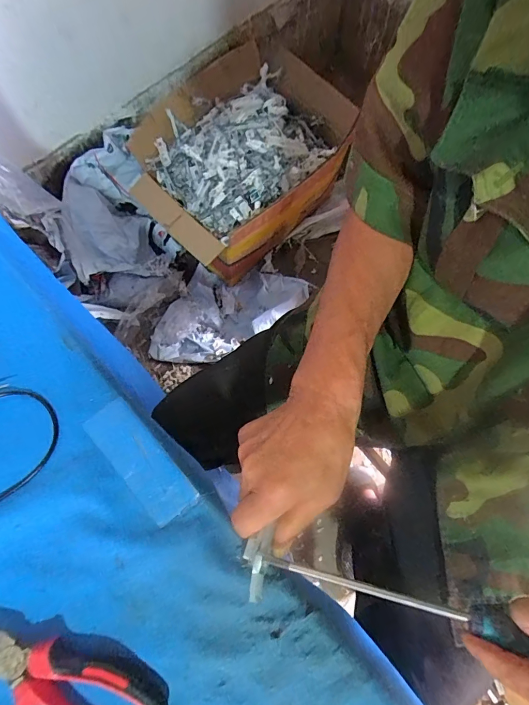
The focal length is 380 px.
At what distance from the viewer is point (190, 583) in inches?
11.15

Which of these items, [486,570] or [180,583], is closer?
[180,583]

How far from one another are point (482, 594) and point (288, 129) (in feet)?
3.32

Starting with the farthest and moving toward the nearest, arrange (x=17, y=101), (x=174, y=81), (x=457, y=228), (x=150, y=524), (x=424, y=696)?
(x=174, y=81) → (x=17, y=101) → (x=424, y=696) → (x=150, y=524) → (x=457, y=228)

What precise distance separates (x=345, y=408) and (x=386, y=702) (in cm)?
22.1

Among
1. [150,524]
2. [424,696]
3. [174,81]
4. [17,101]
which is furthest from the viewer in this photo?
[174,81]

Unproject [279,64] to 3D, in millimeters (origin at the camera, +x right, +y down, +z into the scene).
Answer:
(37, -692, 975)

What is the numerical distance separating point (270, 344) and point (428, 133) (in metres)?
0.28

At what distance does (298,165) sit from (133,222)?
42.9 cm

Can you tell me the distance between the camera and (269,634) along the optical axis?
27.2 centimetres

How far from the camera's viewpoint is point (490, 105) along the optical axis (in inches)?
8.94

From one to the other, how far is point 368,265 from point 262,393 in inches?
8.66

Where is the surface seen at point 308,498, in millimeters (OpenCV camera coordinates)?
(34, 114, 280)

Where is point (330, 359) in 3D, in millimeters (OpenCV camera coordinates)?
(54, 8, 310)

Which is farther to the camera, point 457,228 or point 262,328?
point 262,328

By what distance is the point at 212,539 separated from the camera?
0.961 feet

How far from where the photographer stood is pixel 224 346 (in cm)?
99.3

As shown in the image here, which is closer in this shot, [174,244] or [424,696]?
[424,696]

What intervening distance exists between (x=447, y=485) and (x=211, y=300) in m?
0.79

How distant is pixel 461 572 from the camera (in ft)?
1.31

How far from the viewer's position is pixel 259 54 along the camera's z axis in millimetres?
1001

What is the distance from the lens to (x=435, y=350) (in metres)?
0.35

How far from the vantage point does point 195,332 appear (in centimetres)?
101.3
